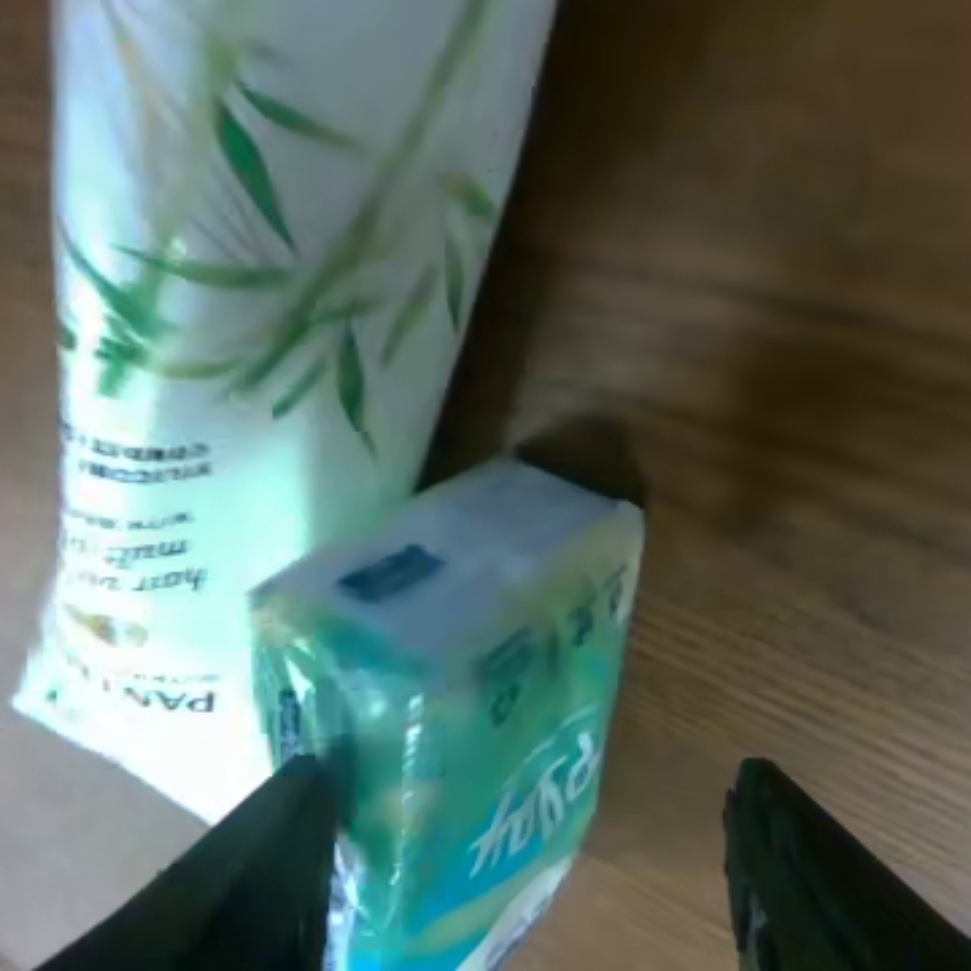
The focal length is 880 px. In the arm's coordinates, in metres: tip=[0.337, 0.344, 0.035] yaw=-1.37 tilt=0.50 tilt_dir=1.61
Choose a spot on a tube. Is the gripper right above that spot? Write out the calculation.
Tube: at (249, 354)
Going straight down, the gripper lands at: (559, 757)
Error right in the picture ≈ -0.036 m
Error up in the picture ≈ 0.045 m
Picture right, in the arm's axes = (cos(yaw), sin(yaw)) = (cos(-1.37), sin(-1.37)) = (0.199, -0.980)
Picture up, in the arm's axes = (-sin(yaw), cos(yaw)) = (0.980, 0.199)
Move = error right × picture right + error up × picture up = -0.036 × (0.199, -0.980) + 0.045 × (0.980, 0.199) = (0.037, 0.044) m
New position = tip + move = (0.337, 0.344) + (0.037, 0.044) = (0.374, 0.388) m
Length of the move = √(0.037² + 0.044²) = 0.057 m
Lined up (within 0.02 m)? 0.057 ≥ 0.02, so no
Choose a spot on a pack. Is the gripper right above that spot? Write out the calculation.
Pack: at (465, 713)
Going straight down, the gripper lands at: (559, 757)
Error right in the picture ≈ -0.003 m
Error up in the picture ≈ 0.013 m
Picture right, in the arm's axes = (cos(yaw), sin(yaw)) = (cos(-1.37), sin(-1.37)) = (0.199, -0.980)
Picture up, in the arm's axes = (-sin(yaw), cos(yaw)) = (0.980, 0.199)
Move = error right × picture right + error up × picture up = -0.003 × (0.199, -0.980) + 0.013 × (0.980, 0.199) = (0.012, 0.006) m
New position = tip + move = (0.337, 0.344) + (0.012, 0.006) = (0.349, 0.350) m
Length of the move = √(0.012² + 0.006²) = 0.013 m
Lined up (within 0.02 m)? 0.013 < 0.02, so yes
